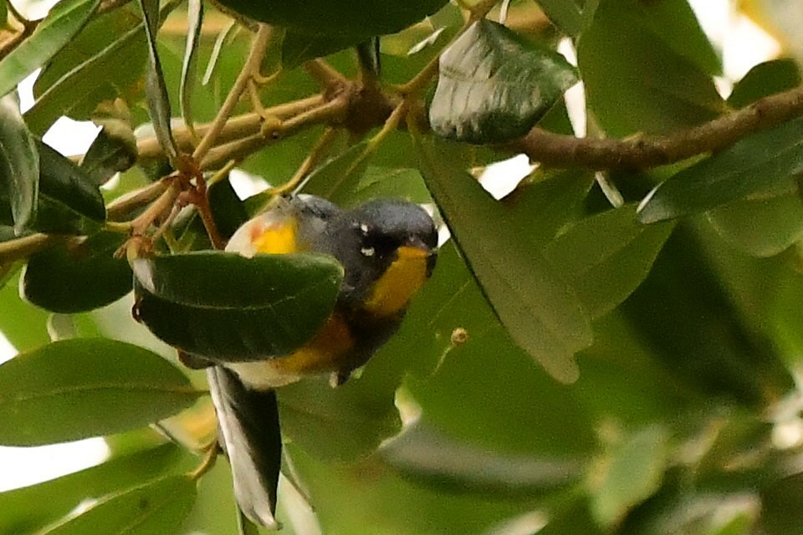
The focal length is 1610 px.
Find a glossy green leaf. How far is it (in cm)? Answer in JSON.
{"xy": [508, 269], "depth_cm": 33.3}
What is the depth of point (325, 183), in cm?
37.6
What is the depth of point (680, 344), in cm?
48.0
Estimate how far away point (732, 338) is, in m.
0.485
